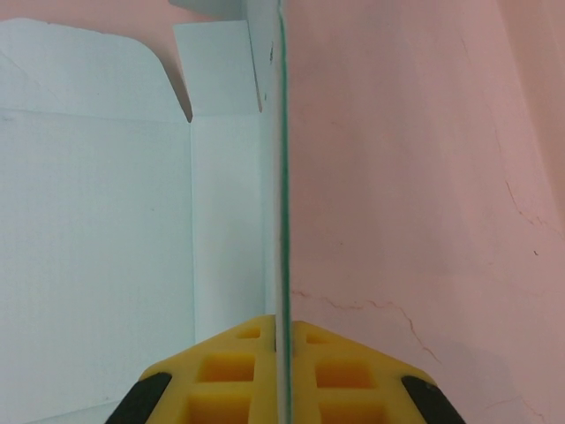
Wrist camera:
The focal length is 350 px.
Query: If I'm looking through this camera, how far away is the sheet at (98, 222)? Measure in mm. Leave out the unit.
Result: 169
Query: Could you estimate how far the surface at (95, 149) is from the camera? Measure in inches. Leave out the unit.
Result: 6.7
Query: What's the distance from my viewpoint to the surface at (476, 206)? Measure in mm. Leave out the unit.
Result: 300
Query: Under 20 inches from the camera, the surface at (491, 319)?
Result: yep
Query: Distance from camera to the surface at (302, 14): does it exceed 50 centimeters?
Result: nope
